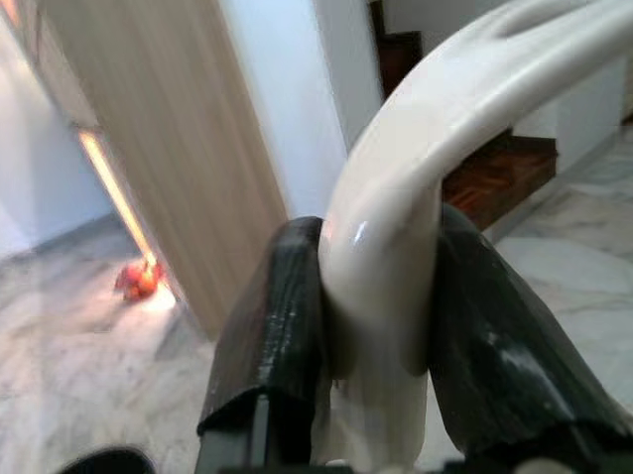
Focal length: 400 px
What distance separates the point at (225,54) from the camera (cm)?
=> 113.0cm
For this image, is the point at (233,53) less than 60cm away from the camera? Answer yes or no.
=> No
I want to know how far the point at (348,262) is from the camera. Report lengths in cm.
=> 6.2cm
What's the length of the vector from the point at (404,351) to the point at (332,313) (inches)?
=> 0.6in
